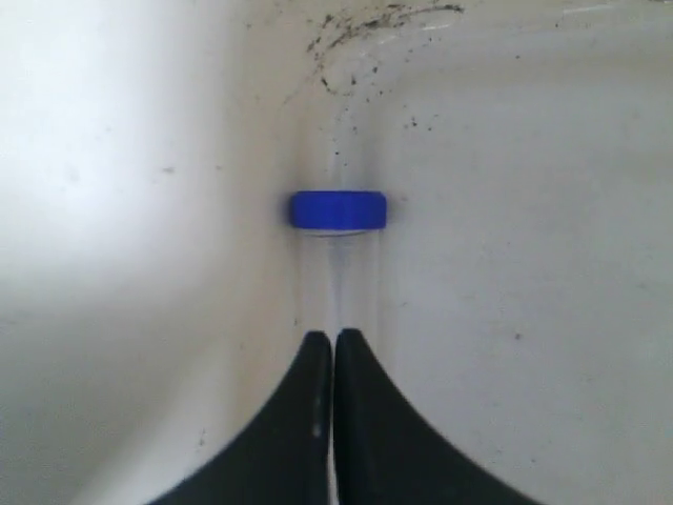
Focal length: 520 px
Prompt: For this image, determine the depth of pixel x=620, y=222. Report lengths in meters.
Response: 0.160 m.

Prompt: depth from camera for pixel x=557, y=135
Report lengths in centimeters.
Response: 16.4 cm.

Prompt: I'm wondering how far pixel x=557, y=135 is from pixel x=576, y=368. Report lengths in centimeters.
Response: 7.5 cm.

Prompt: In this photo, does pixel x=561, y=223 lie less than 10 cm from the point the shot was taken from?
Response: No.

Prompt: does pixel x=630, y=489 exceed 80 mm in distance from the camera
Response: Yes.

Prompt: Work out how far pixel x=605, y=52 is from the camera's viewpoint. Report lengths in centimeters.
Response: 15.7 cm.

